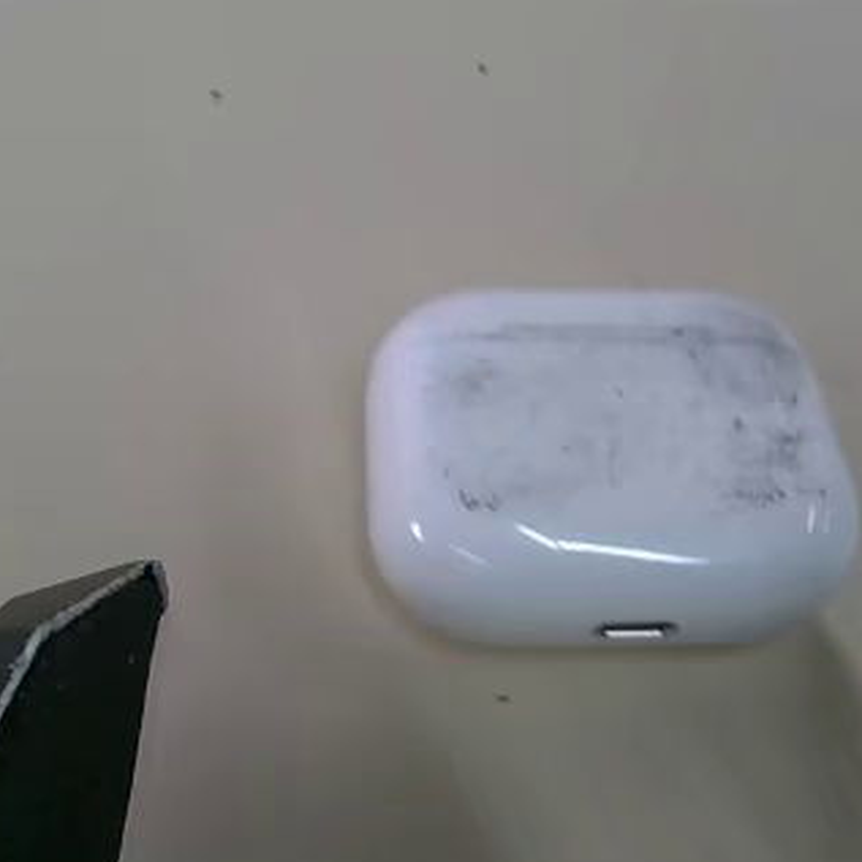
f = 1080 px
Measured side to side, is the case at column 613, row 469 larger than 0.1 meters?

Nope.

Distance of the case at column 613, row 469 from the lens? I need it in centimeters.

It's roughly 11.0 centimeters from the lens.

